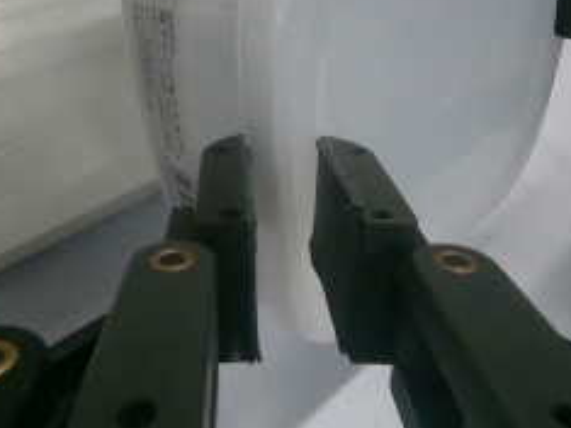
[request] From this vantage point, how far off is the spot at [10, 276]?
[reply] about 6.7 in
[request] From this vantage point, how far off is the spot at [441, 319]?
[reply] about 2.6 in
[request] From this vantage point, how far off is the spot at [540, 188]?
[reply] about 11.2 in
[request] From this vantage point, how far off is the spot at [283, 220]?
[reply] about 4.6 in
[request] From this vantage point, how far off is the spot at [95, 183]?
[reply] about 7.1 in
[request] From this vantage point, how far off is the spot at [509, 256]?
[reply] about 9.9 in
